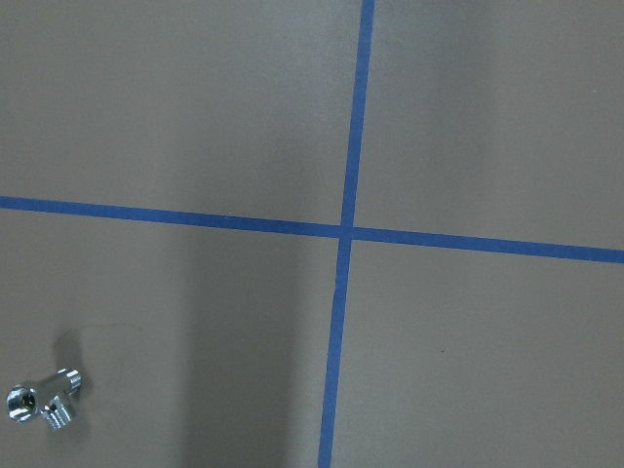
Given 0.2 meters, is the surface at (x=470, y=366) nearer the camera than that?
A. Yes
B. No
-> B
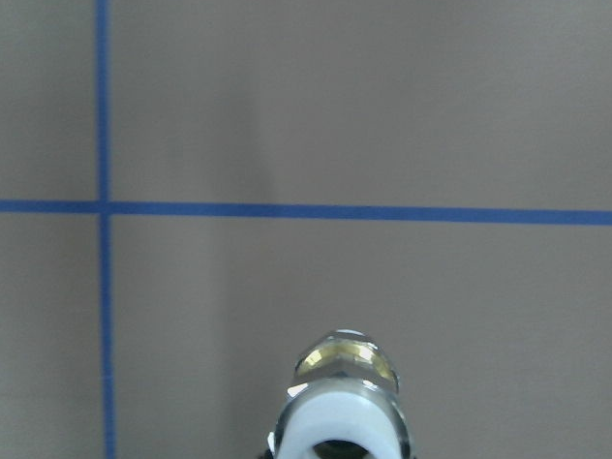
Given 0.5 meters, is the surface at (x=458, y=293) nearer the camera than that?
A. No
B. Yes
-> B
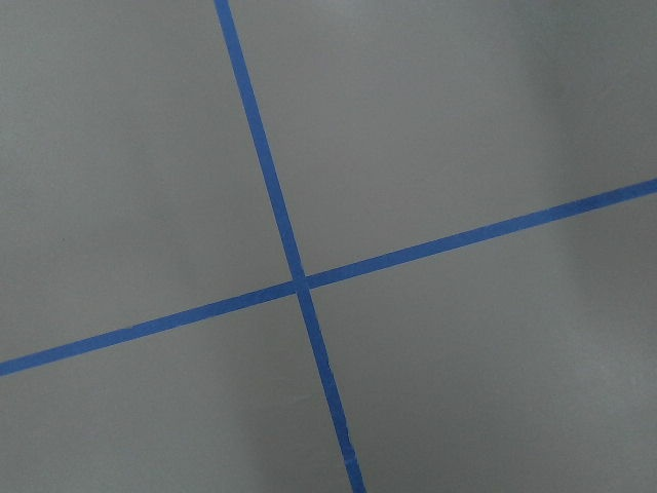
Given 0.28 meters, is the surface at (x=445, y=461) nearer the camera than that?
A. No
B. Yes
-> A
